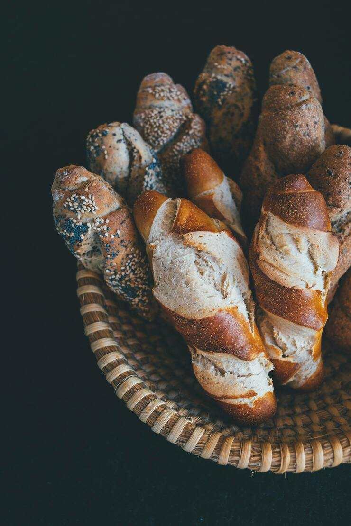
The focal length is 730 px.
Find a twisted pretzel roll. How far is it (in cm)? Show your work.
Pixel: (207, 302)
Edges: (157, 192), (260, 421)
Size in the image = √((260 − 157)² + (421 − 192)²) = 251 px
True size ≈ 17.5 cm
Distance from the camera = focal length × true size ÷ size in the image = 730 × 17.5 ÷ 251 = 50.9 cm
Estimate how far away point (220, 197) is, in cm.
56.1
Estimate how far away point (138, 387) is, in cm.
51.3
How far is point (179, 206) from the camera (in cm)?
52.4
